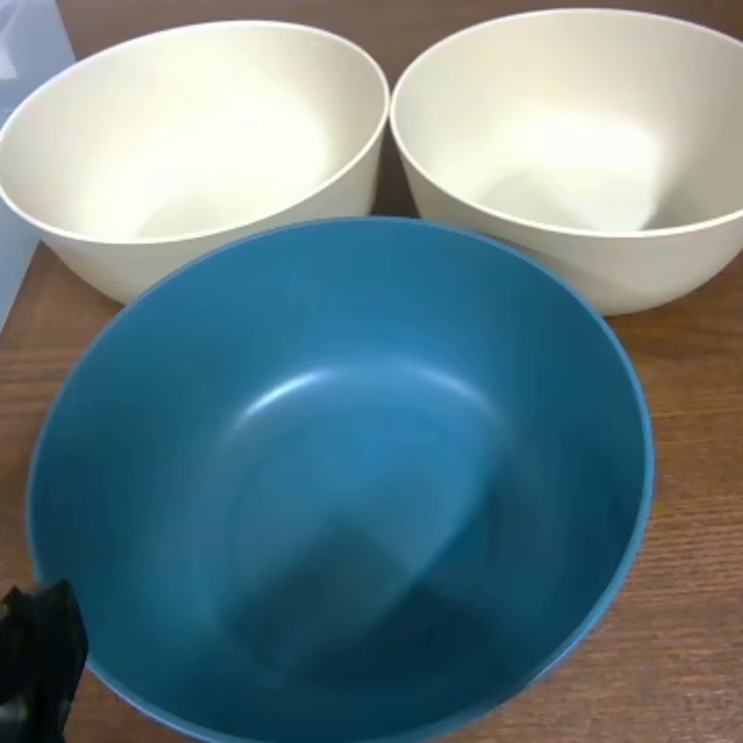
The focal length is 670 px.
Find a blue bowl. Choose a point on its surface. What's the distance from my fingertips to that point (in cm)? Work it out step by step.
Where the fingertips would meet: at (403, 614), depth ~ 9.5 cm
Blue bowl: at (339, 465), depth ~ 24.4 cm
Ahead = object depth - fingertip depth = 24.4 - 9.5 = 14.9 cm
Right of the fingertips ~ -2.4 cm
Down from the fingertips ~ 0.0 cm
Total distance = sqrt(ahead**2 + right**2 + down**2) = sqrt(14.9**2 + (-2.4)**2 + 0.0**2) = 15.1 cm
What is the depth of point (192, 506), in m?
0.228
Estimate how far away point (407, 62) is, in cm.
43.6
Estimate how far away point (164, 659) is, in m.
0.182
